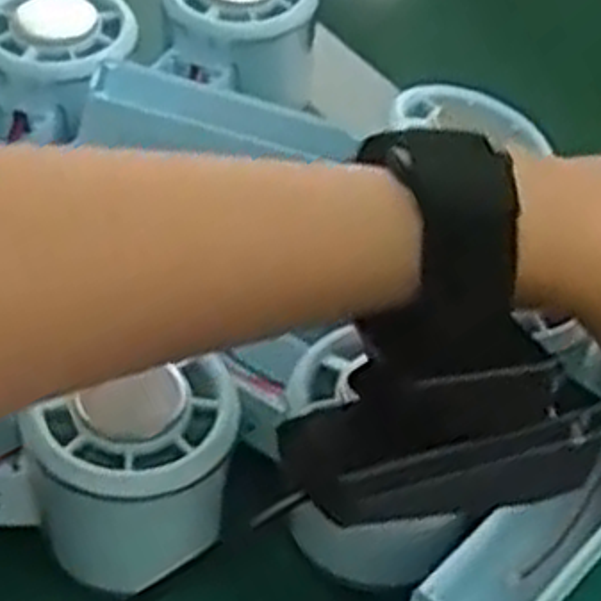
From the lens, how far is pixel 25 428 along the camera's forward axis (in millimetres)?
341

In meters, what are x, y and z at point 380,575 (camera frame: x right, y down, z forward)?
(0.023, 0.077, 0.357)

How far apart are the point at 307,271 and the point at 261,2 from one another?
0.221 m

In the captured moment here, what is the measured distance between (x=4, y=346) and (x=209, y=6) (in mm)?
249

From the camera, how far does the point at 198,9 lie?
0.474 meters

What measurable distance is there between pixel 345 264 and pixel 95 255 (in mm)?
57

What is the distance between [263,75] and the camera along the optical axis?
1.567 feet

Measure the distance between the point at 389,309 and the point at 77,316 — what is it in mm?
76

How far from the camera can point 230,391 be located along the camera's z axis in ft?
1.110

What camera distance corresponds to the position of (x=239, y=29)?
46.4 cm

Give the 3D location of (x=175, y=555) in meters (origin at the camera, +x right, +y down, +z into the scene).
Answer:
(-0.036, 0.075, 0.368)

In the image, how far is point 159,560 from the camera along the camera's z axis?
36.7 cm

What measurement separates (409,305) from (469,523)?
80 millimetres

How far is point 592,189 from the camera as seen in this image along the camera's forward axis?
11.69 inches

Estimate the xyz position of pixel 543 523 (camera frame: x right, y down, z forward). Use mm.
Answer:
(69, 64, 366)

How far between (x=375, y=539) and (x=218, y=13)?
0.212m

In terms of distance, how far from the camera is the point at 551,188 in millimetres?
290

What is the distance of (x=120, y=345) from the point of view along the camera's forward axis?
26.8cm
